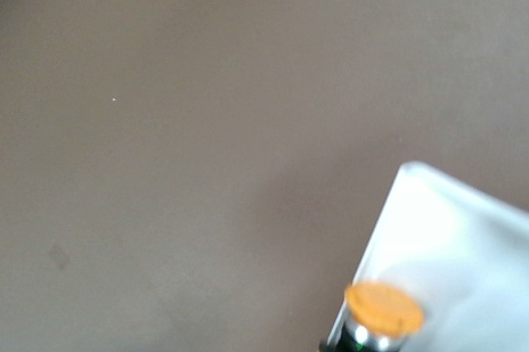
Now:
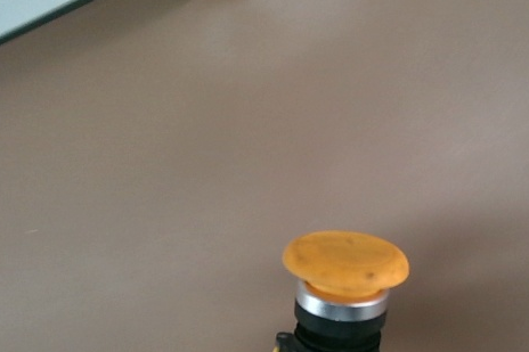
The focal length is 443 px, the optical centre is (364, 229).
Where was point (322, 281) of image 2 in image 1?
moved
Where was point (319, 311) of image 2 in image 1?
moved
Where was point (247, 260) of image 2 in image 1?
[328, 25]
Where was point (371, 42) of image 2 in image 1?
out of view
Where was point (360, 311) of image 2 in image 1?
moved
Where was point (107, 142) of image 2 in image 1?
out of view
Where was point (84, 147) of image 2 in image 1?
out of view
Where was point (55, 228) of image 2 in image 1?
[134, 85]
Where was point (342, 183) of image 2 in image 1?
out of view
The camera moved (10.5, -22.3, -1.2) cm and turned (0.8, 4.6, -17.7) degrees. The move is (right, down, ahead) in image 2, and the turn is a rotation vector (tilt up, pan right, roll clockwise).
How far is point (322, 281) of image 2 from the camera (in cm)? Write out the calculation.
Same point in image 1: it moved, so can't triangulate
Depth ≈ 13.8 cm
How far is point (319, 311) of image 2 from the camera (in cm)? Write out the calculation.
Same point in image 1: it moved, so can't triangulate
Depth ≈ 13.9 cm
